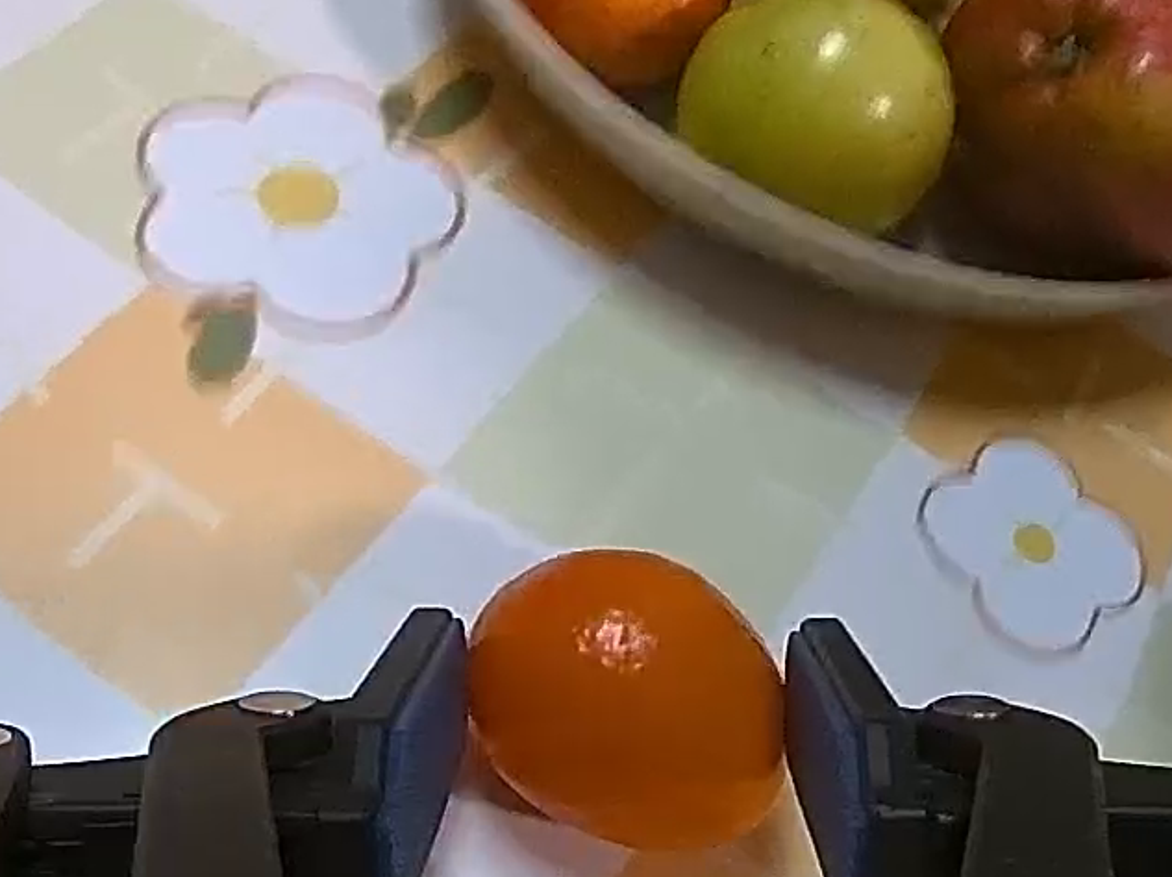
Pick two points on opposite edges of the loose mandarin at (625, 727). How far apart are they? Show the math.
Actual size ≈ 3.6 cm
Edges: (620, 549), (629, 851)
Size in the image = √((629 − 620)² + (851 − 549)²) = 302 px
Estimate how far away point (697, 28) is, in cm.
24.1
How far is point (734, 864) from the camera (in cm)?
17.9
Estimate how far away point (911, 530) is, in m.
0.221
